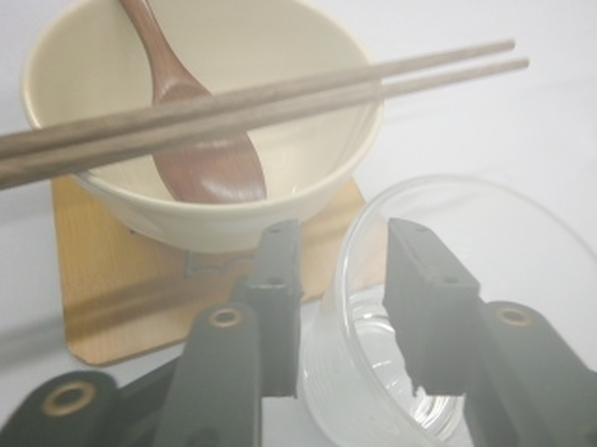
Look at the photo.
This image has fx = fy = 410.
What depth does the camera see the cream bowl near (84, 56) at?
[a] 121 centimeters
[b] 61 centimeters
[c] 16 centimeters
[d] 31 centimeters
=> [c]
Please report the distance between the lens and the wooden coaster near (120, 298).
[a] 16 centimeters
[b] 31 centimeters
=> [a]
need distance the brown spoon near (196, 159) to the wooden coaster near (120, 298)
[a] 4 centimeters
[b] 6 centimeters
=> [b]
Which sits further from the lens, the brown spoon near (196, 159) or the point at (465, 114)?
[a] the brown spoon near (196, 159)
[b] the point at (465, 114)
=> [b]
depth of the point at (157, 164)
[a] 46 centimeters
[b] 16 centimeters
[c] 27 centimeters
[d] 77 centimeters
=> [b]
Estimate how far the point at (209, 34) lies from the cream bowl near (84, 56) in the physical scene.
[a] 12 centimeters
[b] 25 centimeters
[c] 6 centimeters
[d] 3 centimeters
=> [c]
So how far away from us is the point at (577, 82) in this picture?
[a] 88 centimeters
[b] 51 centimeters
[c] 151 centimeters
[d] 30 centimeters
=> [d]
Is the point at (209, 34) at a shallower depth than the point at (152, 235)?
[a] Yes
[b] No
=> [b]
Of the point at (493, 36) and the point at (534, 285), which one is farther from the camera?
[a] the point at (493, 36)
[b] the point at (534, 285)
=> [a]
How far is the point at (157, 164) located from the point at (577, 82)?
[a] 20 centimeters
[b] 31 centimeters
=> [b]
